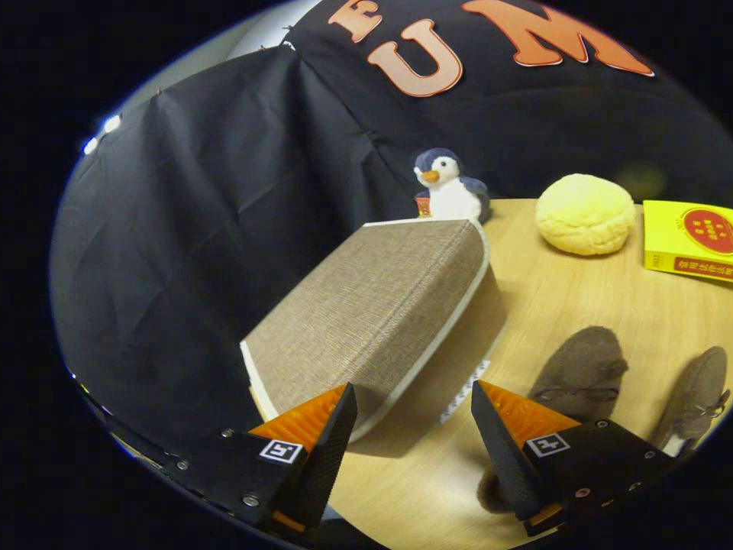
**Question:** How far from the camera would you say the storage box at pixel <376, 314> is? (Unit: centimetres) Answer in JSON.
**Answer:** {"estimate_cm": 19.1}

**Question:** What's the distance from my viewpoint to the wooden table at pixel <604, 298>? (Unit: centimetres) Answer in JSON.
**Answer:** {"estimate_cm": 21.8}

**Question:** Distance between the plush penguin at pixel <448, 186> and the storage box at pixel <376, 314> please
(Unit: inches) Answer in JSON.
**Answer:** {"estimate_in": 16.5}

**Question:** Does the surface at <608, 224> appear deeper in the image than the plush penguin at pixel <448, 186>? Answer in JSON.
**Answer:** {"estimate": false}

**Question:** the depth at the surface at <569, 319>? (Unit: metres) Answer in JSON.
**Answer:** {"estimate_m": 0.238}

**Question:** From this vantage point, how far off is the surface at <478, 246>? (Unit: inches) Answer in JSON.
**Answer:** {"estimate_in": 9.0}

